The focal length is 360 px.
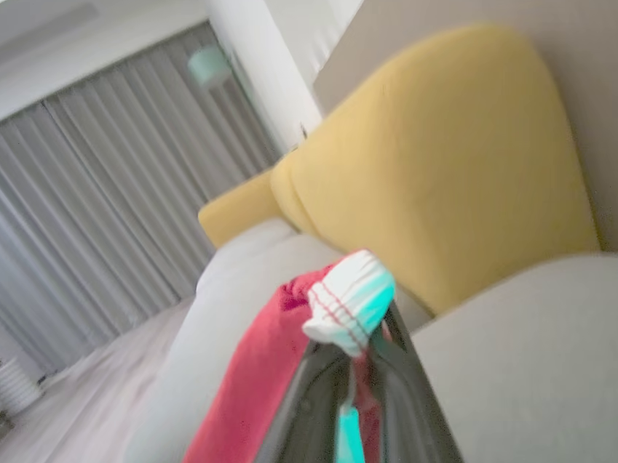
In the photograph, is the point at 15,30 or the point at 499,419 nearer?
the point at 499,419

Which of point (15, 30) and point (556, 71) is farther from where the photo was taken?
point (15, 30)

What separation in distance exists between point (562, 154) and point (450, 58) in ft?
0.737

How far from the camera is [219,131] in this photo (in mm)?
3565

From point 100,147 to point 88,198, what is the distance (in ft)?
1.493

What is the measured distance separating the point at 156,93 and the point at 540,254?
360.6 cm

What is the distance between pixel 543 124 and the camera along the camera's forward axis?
50.1cm

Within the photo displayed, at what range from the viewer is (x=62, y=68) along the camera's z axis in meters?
3.296

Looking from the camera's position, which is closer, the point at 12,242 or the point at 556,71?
the point at 556,71

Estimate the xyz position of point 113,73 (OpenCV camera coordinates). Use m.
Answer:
(-1.650, -1.334, 3.407)

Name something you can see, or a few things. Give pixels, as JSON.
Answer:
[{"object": "red shorts", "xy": [239, 400]}]

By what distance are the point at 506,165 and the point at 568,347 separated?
12.29 inches

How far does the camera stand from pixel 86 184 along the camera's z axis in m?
3.430

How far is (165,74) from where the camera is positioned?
136.36 inches

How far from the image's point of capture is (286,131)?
9.065 ft

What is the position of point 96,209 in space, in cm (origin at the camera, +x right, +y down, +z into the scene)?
(-186.3, -18.0, 345.5)

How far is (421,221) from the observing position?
0.515m

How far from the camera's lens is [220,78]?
303.0 cm
